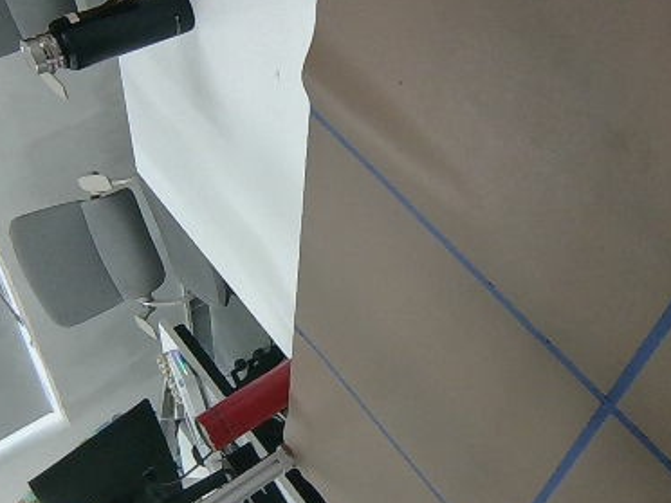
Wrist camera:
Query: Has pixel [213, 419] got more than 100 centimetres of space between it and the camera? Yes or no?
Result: yes
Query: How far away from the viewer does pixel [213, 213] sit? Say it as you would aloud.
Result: one hundred fifty-three centimetres
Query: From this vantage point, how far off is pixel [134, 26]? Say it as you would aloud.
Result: one hundred seventeen centimetres
